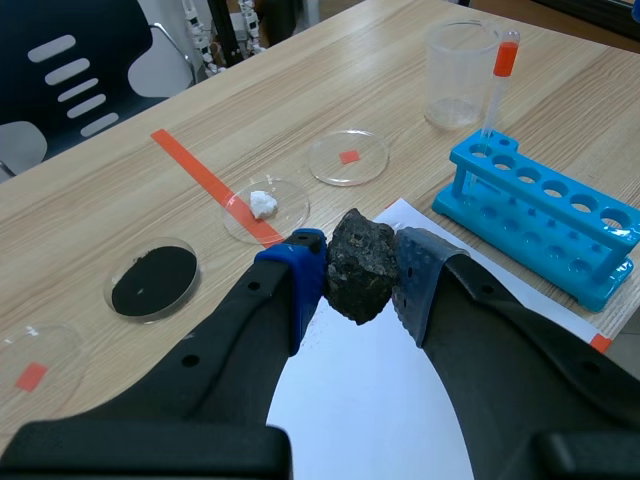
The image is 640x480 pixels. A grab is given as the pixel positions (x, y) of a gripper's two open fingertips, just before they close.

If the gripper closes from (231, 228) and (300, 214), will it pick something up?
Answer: No

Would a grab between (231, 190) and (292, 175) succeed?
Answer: No

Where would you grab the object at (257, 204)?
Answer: [[242, 210], [287, 204]]

